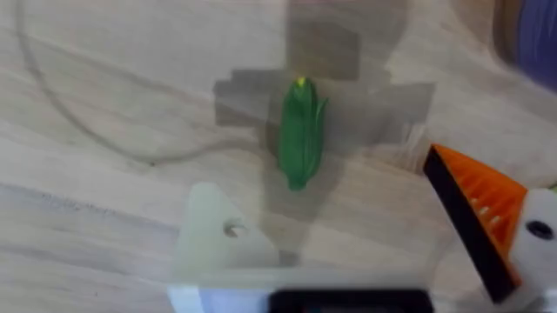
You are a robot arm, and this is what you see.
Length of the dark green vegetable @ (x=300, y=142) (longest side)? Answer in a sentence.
Measured along its longest side, the dark green vegetable @ (x=300, y=142) is about 3.5 inches.
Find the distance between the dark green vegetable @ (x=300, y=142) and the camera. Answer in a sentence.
From the lens, the dark green vegetable @ (x=300, y=142) is about 9.6 inches away.
